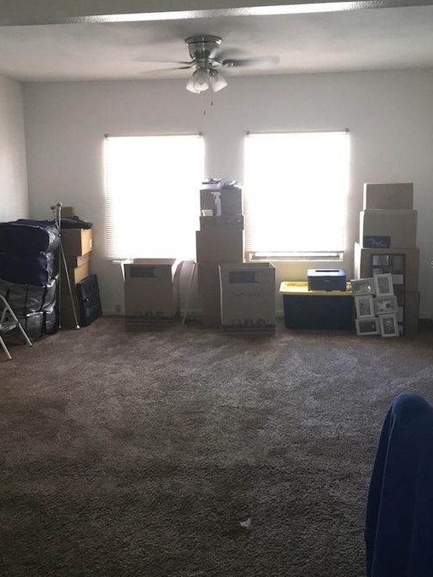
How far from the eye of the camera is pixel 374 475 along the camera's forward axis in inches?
64.8

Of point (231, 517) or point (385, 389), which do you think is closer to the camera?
point (231, 517)

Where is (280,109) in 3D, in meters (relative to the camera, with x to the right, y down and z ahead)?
(0.63, -1.77, 5.66)

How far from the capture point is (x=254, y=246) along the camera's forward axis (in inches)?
234

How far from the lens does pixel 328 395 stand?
392 centimetres

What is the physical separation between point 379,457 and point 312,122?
4.59 meters

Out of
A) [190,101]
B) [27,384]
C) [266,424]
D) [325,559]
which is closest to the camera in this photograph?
[325,559]

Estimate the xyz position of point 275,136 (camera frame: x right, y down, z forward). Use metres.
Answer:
(0.59, -1.52, 5.74)

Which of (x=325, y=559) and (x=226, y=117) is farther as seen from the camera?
(x=226, y=117)

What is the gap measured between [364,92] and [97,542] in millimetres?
4721

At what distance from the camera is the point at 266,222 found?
5895mm

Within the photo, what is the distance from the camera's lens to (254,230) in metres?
5.91

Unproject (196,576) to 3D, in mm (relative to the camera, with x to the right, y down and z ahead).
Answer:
(-78, 1082, 2218)

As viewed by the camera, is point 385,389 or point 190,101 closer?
point 385,389

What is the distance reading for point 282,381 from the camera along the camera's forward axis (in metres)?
4.18

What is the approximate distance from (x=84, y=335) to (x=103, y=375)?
1.17 metres

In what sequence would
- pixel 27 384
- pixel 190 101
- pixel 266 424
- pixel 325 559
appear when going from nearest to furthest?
pixel 325 559
pixel 266 424
pixel 27 384
pixel 190 101

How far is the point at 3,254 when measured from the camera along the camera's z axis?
5.10 meters

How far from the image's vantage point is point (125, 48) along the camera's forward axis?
14.0 feet

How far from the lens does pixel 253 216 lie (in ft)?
19.3

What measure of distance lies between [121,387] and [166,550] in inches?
72.7

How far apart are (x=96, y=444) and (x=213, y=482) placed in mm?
780

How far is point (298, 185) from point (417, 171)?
1.15m
